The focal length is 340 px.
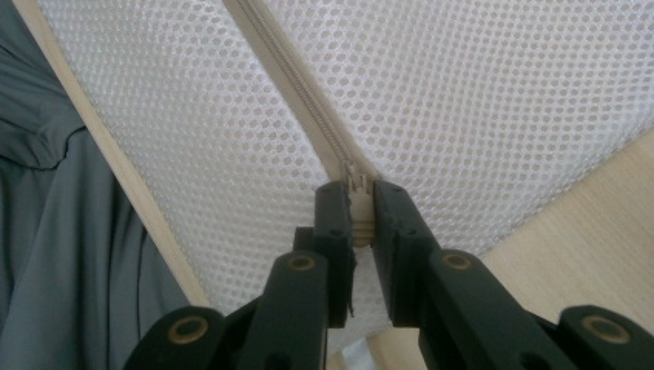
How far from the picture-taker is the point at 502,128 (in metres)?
0.121

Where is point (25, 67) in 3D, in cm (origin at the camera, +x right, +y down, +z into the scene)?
(-21.6, -8.5, 24.0)

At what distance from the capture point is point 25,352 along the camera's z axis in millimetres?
178

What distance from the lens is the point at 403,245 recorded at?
7.5 cm

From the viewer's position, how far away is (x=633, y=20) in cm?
13.0

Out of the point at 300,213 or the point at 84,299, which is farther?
the point at 84,299

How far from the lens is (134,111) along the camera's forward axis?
140 mm

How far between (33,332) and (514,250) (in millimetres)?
247

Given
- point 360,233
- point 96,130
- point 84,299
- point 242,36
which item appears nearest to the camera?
point 360,233

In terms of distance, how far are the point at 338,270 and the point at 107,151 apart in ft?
0.468

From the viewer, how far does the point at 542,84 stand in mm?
129

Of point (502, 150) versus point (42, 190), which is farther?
point (42, 190)

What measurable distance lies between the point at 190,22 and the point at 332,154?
0.241ft

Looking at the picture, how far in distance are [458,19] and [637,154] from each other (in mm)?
95

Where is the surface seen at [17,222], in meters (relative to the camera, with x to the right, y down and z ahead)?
(-0.185, 0.023, 0.200)

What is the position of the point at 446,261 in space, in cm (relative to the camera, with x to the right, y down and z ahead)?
(2.5, 1.6, 6.9)

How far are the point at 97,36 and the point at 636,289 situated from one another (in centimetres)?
25.3

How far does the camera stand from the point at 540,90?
12.8cm

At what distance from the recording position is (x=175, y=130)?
12.7 cm

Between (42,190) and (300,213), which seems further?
(42,190)

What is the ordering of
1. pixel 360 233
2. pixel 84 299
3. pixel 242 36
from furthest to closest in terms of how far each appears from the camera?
pixel 84 299 > pixel 242 36 > pixel 360 233

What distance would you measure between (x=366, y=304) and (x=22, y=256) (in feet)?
0.689

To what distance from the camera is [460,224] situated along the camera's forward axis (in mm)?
119
